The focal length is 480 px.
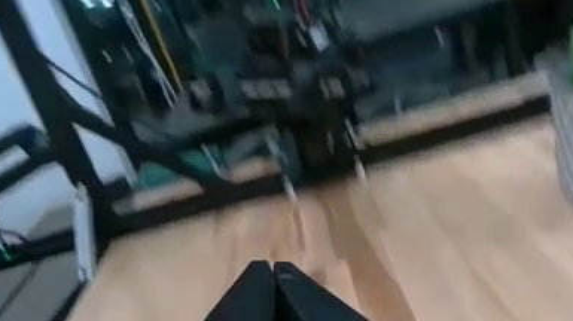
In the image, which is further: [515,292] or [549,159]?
[549,159]

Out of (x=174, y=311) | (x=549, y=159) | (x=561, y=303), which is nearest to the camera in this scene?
(x=561, y=303)

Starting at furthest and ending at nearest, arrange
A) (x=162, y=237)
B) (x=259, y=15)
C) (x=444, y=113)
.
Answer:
(x=444, y=113)
(x=162, y=237)
(x=259, y=15)

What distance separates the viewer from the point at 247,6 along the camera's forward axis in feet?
1.880

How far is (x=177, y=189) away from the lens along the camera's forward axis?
855 millimetres

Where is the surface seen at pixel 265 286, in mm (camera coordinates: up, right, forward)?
(-23, -4, 89)

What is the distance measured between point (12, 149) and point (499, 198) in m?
0.926

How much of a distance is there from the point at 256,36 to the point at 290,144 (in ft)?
0.742

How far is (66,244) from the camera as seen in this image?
32.76 inches

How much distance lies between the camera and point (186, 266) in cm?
59.5

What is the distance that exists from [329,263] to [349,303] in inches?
2.88

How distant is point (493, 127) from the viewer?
0.736 m

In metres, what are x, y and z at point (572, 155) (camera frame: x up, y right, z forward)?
(0.003, 0.267, 0.492)

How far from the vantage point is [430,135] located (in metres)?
0.744

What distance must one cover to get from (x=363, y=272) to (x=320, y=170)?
0.846 feet

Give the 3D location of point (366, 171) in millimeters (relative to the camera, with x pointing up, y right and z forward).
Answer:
(-17, 112, 715)

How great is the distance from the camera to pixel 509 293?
0.418 metres

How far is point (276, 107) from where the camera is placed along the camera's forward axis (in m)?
0.564

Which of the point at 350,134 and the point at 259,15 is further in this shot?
the point at 350,134

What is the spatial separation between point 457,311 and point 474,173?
254 mm

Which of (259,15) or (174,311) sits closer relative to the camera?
(174,311)

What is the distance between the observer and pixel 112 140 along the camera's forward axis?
0.770 metres

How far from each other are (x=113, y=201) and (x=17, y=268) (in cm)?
22.3
